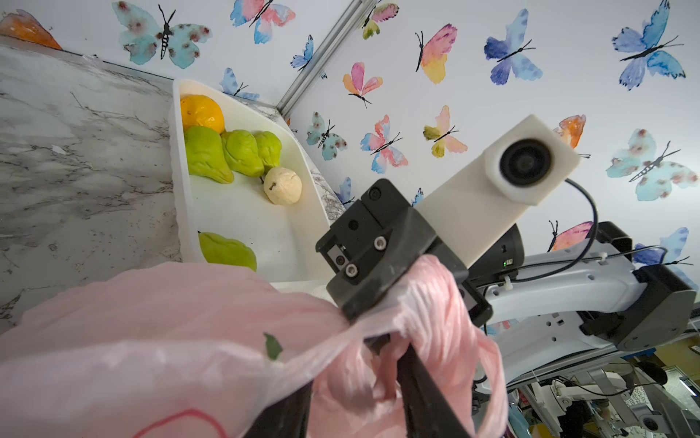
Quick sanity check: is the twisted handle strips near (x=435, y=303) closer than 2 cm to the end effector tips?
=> No
